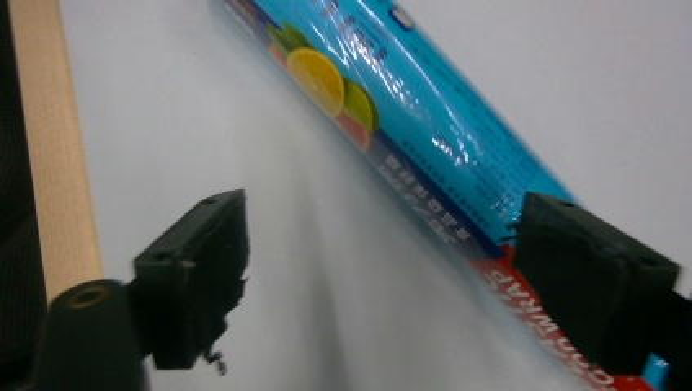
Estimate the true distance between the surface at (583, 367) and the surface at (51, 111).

276 millimetres

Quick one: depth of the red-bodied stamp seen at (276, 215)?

not in frame

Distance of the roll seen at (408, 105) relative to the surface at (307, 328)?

119 millimetres

